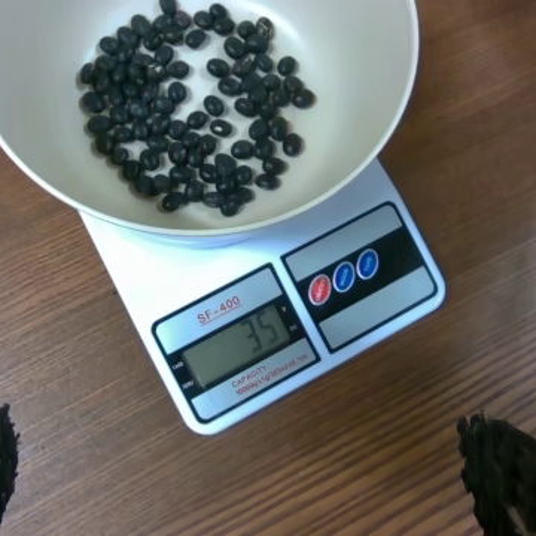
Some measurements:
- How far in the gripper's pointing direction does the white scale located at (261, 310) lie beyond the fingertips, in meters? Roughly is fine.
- 0.14 meters
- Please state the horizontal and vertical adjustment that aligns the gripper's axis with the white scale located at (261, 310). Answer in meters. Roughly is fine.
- 0.01 meters right and 0.05 meters down
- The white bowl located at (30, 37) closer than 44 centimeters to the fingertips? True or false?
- true
